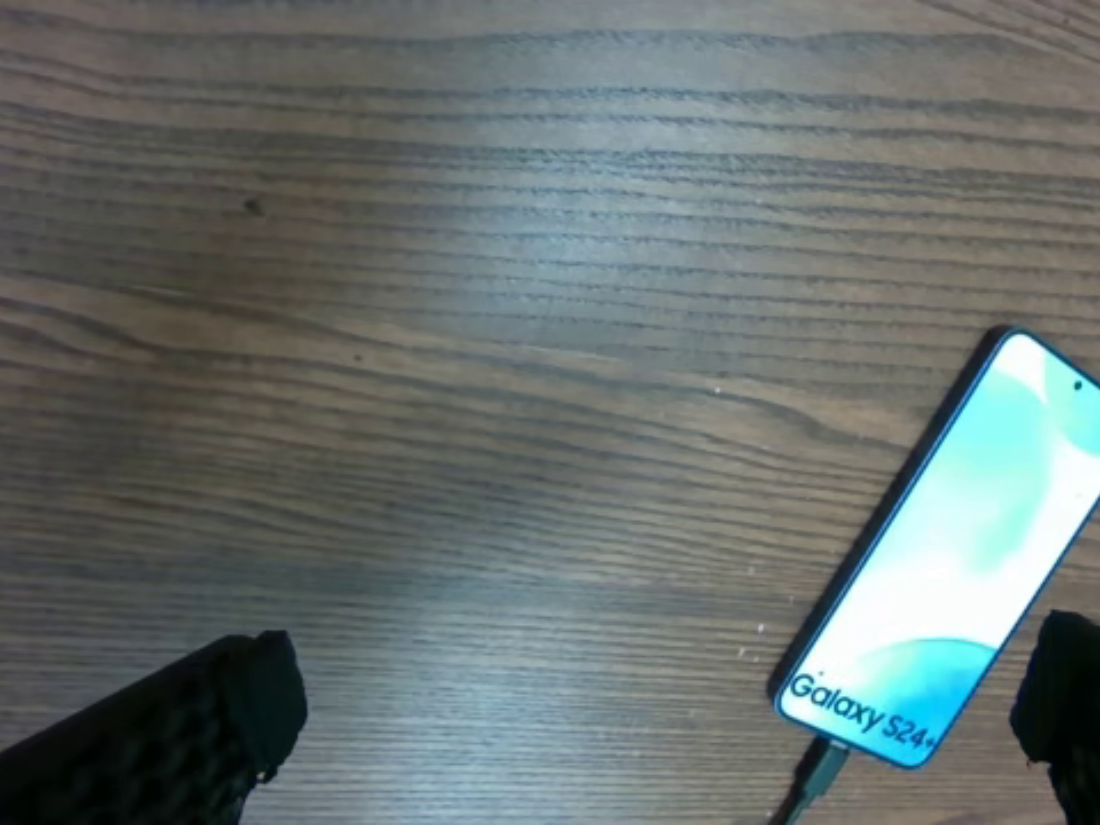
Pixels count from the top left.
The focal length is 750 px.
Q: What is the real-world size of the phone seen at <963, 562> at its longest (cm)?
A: 15.6 cm.
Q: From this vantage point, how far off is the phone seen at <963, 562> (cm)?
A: 26.2 cm.
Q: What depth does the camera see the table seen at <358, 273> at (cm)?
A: 20.0 cm.
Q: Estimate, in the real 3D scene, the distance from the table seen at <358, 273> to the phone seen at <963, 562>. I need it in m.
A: 0.220 m.
